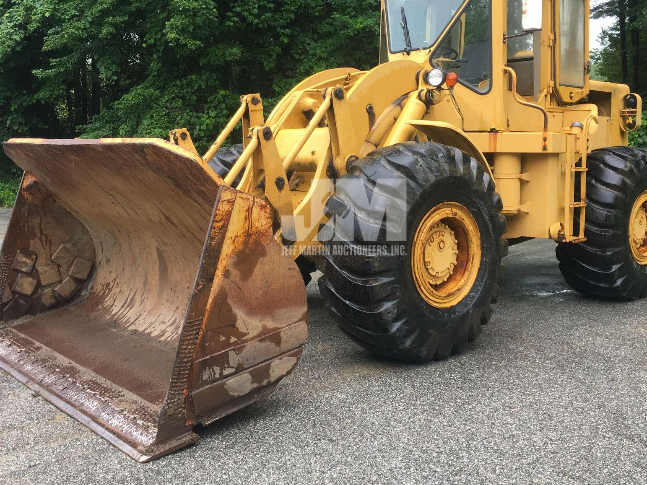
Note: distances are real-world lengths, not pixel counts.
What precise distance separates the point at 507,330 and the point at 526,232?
800mm

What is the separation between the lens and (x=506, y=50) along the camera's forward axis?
4544 millimetres

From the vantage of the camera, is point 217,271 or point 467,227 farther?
point 467,227

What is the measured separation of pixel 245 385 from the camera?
112 inches

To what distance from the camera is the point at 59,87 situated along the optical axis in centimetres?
1299

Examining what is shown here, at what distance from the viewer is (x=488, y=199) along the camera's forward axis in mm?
3855

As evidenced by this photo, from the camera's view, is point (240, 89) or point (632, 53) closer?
point (240, 89)

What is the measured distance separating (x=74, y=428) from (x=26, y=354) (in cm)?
87

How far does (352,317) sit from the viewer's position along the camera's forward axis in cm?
339

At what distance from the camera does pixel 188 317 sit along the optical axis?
2.61 metres

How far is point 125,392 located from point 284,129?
215 centimetres

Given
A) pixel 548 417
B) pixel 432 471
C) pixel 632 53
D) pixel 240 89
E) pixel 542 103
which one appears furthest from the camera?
pixel 632 53

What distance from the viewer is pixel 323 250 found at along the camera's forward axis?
11.2ft

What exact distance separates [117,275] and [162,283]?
1.64 feet

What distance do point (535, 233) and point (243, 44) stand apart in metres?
8.89

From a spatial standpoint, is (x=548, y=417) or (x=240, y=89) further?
(x=240, y=89)

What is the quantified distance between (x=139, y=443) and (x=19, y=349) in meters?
1.45

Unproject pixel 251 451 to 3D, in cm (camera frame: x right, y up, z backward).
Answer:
(-30, -89, -269)

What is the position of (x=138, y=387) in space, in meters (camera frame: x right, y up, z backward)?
(-0.88, -0.69, -3.02)

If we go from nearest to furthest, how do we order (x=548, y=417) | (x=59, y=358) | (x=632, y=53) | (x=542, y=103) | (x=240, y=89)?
(x=548, y=417) → (x=59, y=358) → (x=542, y=103) → (x=240, y=89) → (x=632, y=53)

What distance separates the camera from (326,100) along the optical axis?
3594 millimetres

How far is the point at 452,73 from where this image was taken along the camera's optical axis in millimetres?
3957

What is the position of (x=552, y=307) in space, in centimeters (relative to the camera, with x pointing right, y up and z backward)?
(185, -52, -498)
